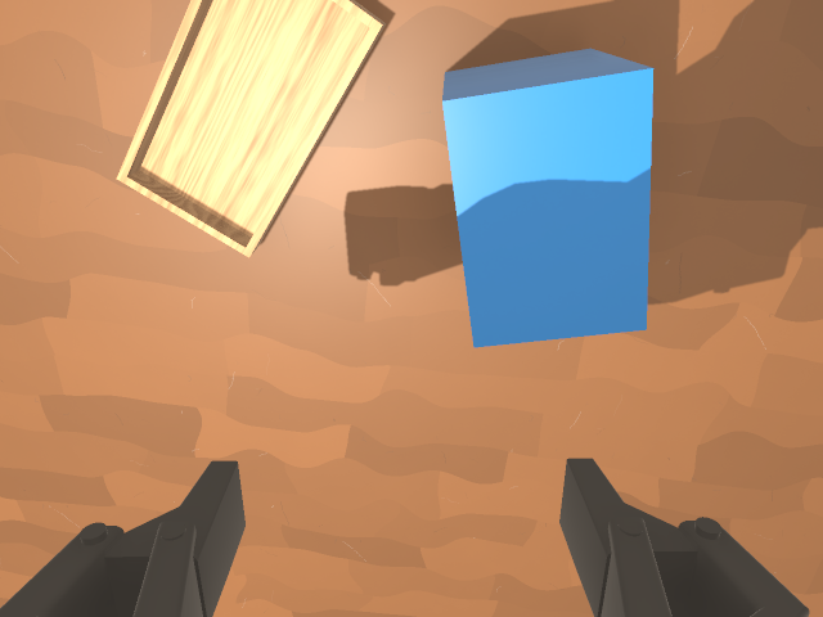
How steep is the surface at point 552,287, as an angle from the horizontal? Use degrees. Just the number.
0
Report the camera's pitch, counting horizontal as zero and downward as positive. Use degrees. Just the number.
62
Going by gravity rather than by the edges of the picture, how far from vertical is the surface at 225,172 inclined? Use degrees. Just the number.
90
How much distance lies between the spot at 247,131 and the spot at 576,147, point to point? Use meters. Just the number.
0.12
